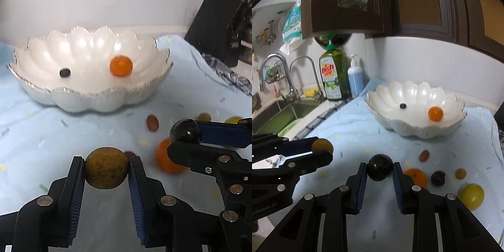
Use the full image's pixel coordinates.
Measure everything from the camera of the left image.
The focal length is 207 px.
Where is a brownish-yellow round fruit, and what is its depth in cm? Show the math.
Position in the image: (106, 167)
Endpoints: (97, 189), (114, 147)
Span in pixels = sqrt((114 - 97)^2 + (189 - 147)^2) = 45 px
Real span: about 2.6 cm
Distance from the camera = focal length * real span / span in pixels = 207 * 2.6 / 45 = 12.0 cm
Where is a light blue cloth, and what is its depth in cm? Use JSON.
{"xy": [14, 137], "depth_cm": 27.2}
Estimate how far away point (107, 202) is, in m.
0.207
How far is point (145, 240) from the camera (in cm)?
6.1
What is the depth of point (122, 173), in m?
0.111
